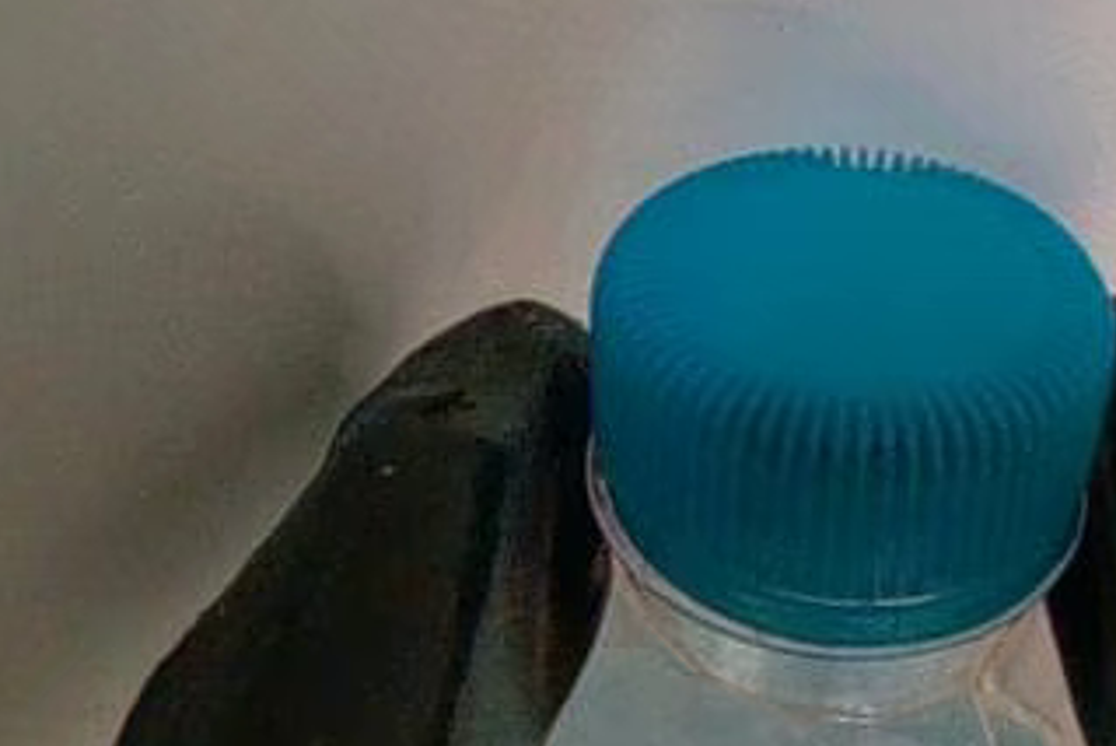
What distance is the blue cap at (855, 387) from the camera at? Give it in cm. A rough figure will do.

Approx. 7cm.

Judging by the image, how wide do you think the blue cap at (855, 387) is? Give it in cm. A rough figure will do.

Approx. 3cm.

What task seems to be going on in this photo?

A gripper seems to be grasping or twisting the cap of a bottle.

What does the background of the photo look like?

A plain, blurry greyish surface

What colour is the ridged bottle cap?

Teal blue

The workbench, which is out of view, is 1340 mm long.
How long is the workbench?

The workbench is 1340 mm long.

